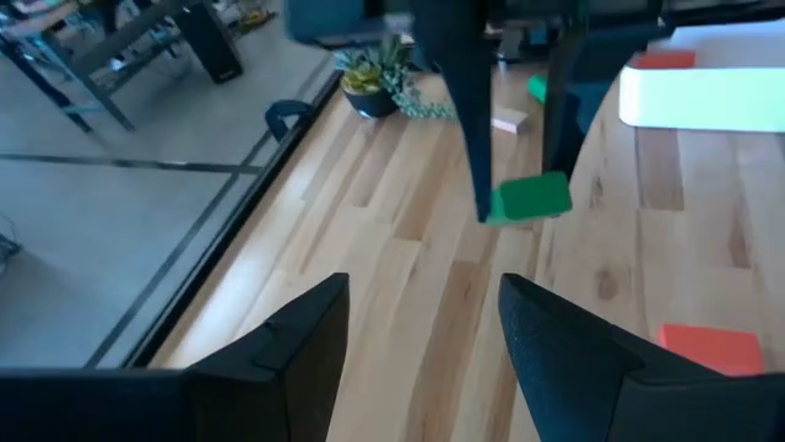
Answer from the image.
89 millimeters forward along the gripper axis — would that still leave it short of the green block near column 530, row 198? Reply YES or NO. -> NO
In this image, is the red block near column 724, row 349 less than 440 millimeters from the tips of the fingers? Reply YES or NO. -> YES
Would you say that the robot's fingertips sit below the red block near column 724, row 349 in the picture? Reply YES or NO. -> NO.
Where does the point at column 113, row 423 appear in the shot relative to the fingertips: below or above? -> In the shot, the point at column 113, row 423 is below the fingertips.
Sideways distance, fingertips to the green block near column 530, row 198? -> For the green block near column 530, row 198: 3.8 centimeters to the right.
